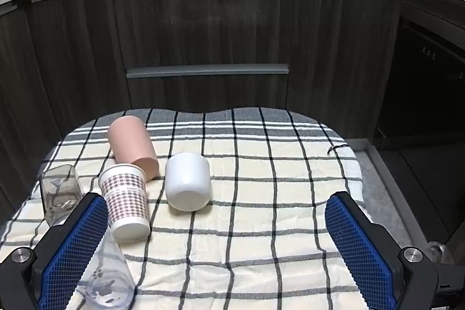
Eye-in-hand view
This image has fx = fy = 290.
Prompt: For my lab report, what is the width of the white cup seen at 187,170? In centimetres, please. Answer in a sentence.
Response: The estimated width of the white cup seen at 187,170 is 6.3 centimeters.

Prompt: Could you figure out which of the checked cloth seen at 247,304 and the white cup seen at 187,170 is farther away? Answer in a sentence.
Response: Of the checked cloth seen at 247,304 and the white cup seen at 187,170, the one with the larger depth is the white cup.

